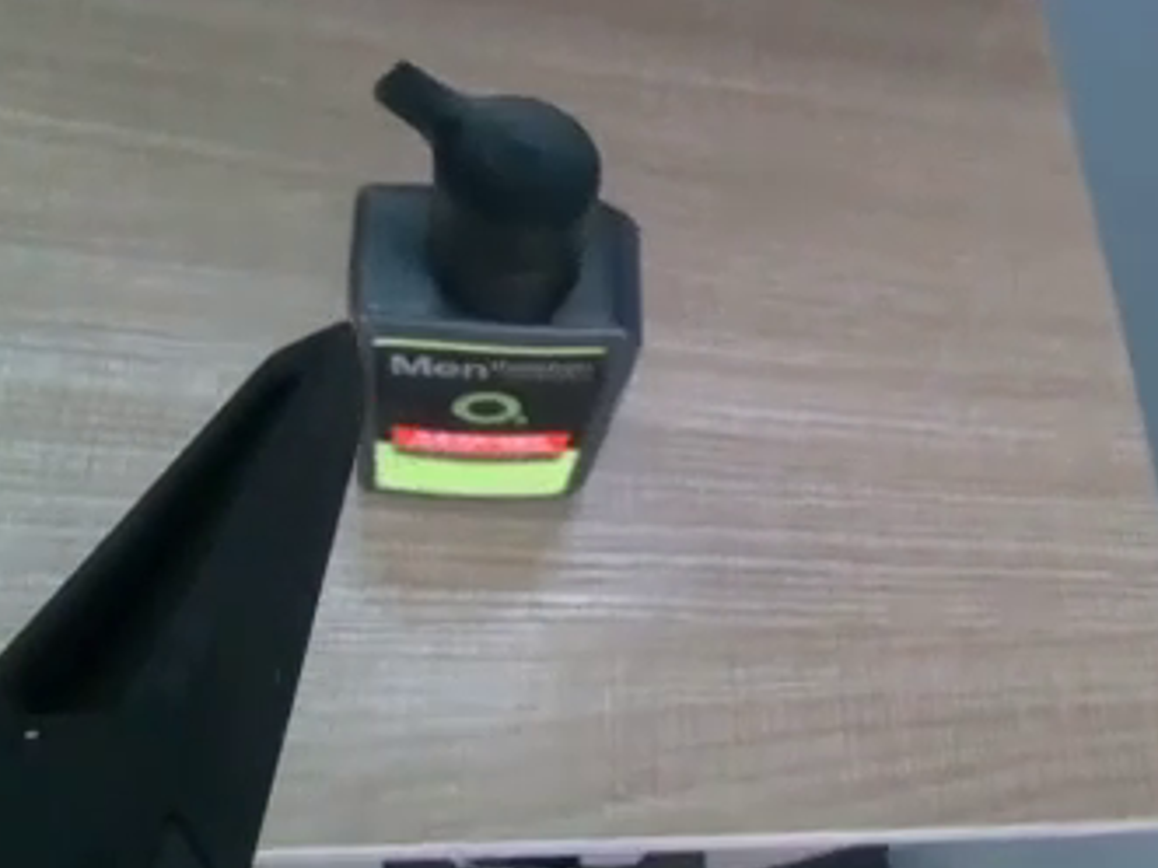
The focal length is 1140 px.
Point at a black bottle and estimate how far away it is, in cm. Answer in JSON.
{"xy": [491, 253], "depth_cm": 22.4}
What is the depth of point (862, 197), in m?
0.415
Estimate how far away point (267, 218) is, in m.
0.345
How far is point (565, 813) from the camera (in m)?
0.296
